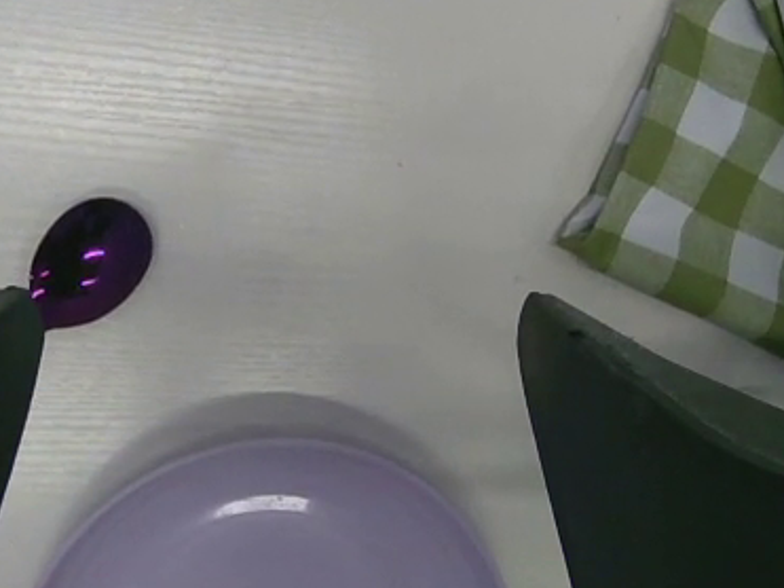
Input: how much left or right till im lined up with the spoon bowl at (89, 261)
Give it in centimetres. Tell me briefly.
Output: 6.9 cm to the left or so.
Input: Please report the left/right offset of the plate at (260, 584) from the gripper. Give it in centimetres. Tell me briefly.
Output: From here, 0.7 cm to the left.
